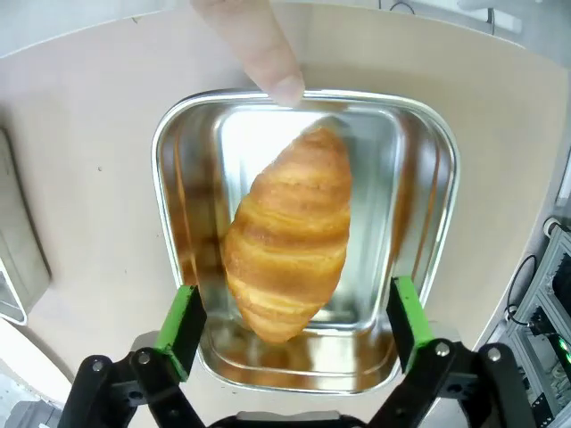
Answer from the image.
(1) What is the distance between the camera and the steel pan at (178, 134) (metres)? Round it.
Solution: 0.14 m
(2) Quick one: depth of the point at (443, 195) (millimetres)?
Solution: 132 mm
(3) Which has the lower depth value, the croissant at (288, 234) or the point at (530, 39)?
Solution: The croissant at (288, 234)
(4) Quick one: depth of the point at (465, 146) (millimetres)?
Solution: 152 mm
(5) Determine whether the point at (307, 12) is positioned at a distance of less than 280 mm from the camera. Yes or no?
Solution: Yes
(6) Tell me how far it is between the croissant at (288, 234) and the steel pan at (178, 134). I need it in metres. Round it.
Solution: 0.07 m
